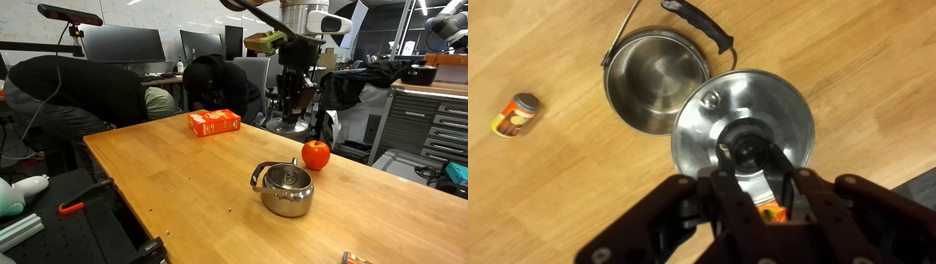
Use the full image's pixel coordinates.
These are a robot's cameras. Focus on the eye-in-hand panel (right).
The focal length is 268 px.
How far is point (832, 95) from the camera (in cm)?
35.2
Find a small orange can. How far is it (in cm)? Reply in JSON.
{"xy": [516, 116], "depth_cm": 31.2}
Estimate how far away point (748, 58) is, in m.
0.328
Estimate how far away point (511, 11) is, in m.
0.296
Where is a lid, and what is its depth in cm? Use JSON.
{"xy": [778, 100], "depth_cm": 17.3}
